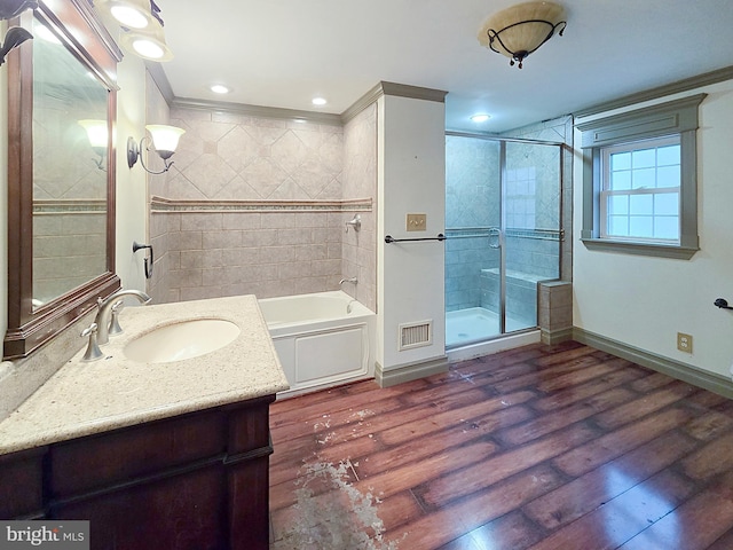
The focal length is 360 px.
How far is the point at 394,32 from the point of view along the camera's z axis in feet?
6.47

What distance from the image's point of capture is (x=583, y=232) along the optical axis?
354 cm

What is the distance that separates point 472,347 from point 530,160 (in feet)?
7.21

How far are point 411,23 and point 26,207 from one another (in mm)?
1867

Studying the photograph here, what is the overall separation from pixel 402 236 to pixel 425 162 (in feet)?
2.06

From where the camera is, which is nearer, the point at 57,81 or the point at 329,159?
the point at 57,81

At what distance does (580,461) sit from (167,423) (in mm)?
2062

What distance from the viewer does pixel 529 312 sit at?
3.86 metres

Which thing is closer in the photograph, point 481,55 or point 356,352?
point 481,55

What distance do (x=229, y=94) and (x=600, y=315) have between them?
3.92 m

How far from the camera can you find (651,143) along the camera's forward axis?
3.09 meters

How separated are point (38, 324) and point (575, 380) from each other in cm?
328

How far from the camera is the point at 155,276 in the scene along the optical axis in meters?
2.49

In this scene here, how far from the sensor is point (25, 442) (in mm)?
688

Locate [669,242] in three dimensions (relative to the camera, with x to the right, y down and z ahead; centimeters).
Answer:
(253, -27, 300)

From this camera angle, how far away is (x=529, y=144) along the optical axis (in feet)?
12.8

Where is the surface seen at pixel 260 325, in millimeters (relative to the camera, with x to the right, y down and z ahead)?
(-427, 205, 1444)

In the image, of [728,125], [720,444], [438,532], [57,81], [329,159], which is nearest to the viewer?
[57,81]

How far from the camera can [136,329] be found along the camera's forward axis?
1.41 meters

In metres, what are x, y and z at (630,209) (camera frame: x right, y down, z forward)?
(2.43, -0.61, 3.29)

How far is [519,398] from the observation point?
8.63ft

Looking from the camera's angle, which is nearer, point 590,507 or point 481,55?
point 590,507

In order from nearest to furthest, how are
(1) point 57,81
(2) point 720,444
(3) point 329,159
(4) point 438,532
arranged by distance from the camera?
(1) point 57,81, (4) point 438,532, (2) point 720,444, (3) point 329,159
